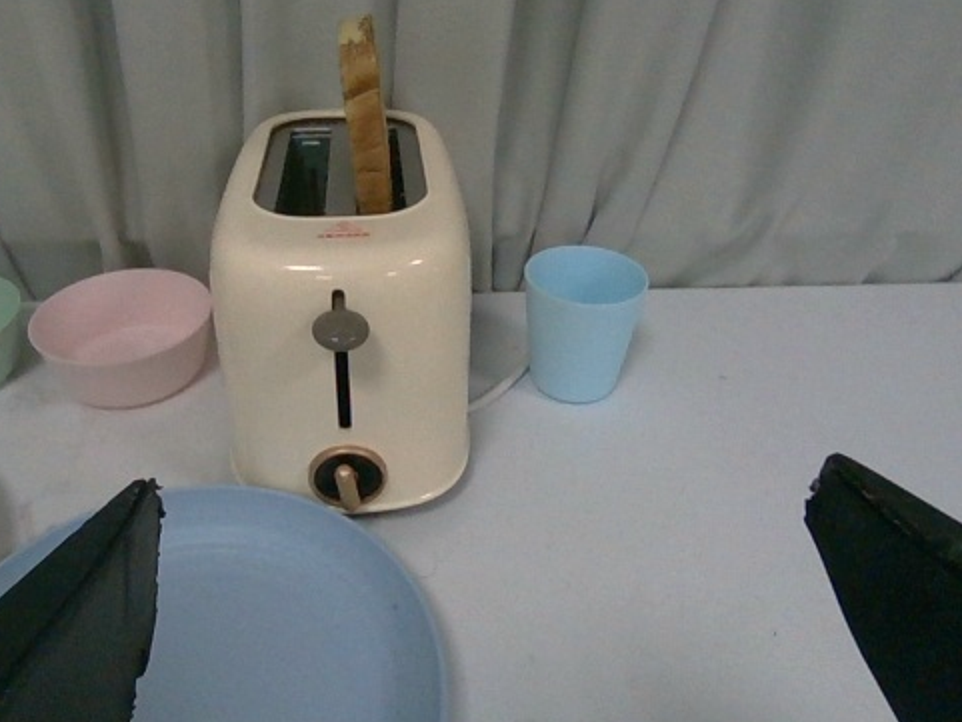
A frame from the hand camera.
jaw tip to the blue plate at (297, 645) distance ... 30.4 cm.
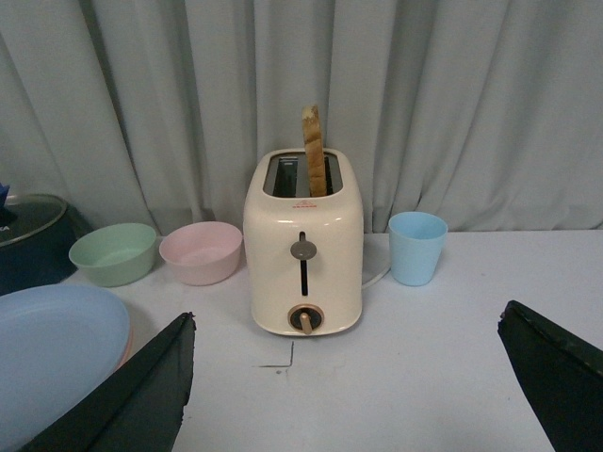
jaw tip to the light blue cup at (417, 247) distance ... 40.1 cm.
